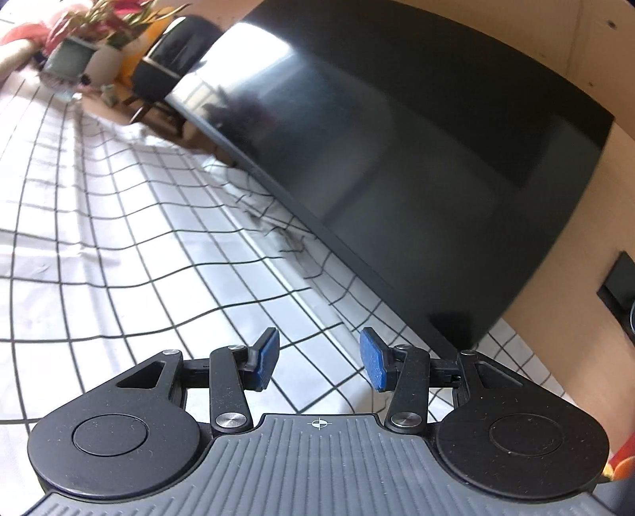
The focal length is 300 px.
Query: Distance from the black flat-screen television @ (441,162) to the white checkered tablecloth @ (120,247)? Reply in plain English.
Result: Straight line: 338 millimetres.
